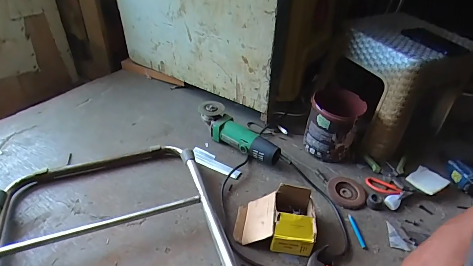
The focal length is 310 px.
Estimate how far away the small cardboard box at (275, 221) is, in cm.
65.3
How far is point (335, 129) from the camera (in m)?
0.787
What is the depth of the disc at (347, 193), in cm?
76.6
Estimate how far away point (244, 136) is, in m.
0.821
